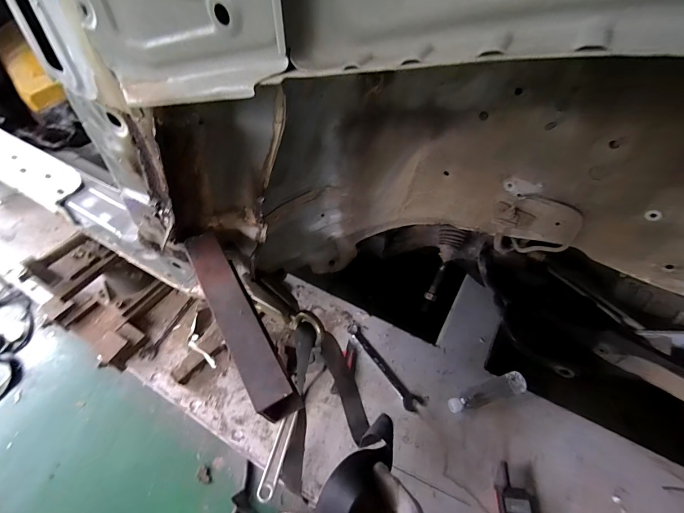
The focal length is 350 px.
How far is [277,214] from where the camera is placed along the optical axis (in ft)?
2.024

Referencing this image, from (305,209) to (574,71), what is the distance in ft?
1.484

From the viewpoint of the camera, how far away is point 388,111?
0.486 metres

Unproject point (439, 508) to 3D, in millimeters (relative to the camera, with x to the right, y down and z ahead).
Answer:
(211, 548, 763)

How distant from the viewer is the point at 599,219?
0.465m

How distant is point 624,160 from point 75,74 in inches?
23.37

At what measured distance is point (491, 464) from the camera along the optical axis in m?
0.799

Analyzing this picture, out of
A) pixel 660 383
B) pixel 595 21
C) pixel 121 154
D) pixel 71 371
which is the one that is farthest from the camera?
pixel 71 371

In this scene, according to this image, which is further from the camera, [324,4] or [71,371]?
[71,371]

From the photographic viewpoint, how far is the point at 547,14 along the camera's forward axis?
14.6 cm

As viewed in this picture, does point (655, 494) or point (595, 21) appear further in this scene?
point (655, 494)

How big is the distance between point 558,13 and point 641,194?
386 mm

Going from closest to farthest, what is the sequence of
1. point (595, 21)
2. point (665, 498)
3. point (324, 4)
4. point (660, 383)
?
point (595, 21) < point (324, 4) < point (660, 383) < point (665, 498)

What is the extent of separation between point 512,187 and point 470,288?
0.679m

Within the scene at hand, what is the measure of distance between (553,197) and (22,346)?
2152 millimetres

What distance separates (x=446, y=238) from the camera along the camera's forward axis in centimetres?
74.6

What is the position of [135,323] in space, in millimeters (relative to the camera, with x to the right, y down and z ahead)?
(-631, 206, 1073)

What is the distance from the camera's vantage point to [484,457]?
0.812m

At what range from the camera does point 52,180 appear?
82.2cm

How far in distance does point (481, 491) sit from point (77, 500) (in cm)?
136.2

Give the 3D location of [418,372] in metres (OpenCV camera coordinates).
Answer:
(0.211, 0.317, 0.962)

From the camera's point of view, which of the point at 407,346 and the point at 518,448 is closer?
the point at 518,448

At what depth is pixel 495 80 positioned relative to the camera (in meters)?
0.411
